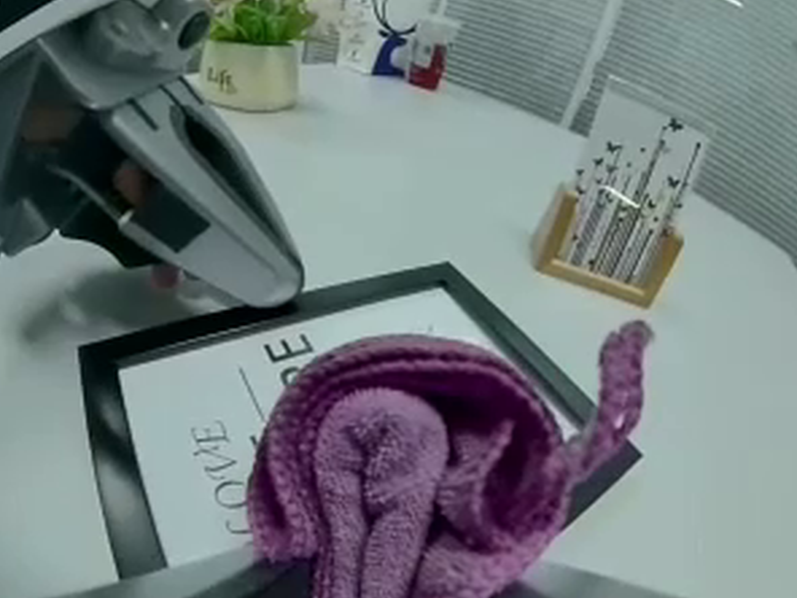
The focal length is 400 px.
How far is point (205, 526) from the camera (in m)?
0.12
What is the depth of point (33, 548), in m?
0.11
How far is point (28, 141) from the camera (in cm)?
10.6
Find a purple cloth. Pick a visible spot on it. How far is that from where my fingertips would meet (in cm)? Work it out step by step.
Where the fingertips would meet: pixel (341, 541), depth ≈ 10.7 cm
Purple cloth: pixel (410, 467), depth ≈ 8.5 cm
Ahead = object depth − fingertip depth = 8.5 − 10.7 = -2.2 cm
Right of the fingertips ≈ 1.6 cm
Down from the fingertips ≈ -2.8 cm
Distance = √(ahead² + right² + down²) = √((-2.2)² + 1.6² + (-2.8)²) = 3.9 cm
